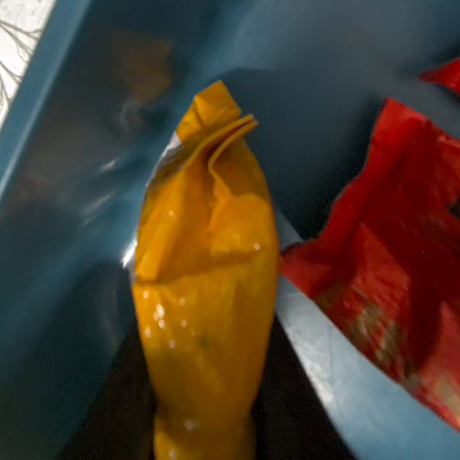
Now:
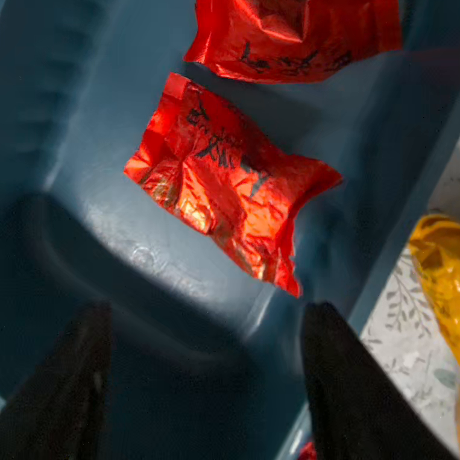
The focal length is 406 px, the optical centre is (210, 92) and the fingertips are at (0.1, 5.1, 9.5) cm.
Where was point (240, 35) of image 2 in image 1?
out of view
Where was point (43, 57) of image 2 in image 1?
[147, 46]
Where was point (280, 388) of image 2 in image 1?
out of view
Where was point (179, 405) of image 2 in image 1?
out of view
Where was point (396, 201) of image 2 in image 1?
out of view
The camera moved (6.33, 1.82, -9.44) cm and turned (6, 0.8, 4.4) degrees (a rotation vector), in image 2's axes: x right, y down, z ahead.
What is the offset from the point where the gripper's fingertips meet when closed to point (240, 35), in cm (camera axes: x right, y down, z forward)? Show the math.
Match in image 1: out of view, so can't triangulate
Estimated depth ≈ 16.7 cm
Right of the camera = (x - centre x) · depth / focal length = (240 - 210) · 16.7 / 406 = 1.2 cm
Down from the camera = (y - centre y) · depth / focal length = (35 - 92) · 16.7 / 406 = -2.3 cm
Offset = (right, down, depth) - fingertips = (1.2, -2.3, 16.7) - (0.1, 5.1, 9.5) = (1.1, -7.4, 7.2) cm
Is that point where the fingertips would close? no
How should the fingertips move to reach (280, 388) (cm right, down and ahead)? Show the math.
Match in image 1: out of view, so can't triangulate
Estimated depth ≈ 16.6 cm
Right of the camera ≈ 2.9 cm
Down from the camera ≈ 11.3 cm
Offset = (right, down, depth) - fingertips = (2.9, 11.3, 16.6) - (0.1, 5.1, 9.5) = (2.8, 6.2, 7.1) cm
Is that point where the fingertips would close? no
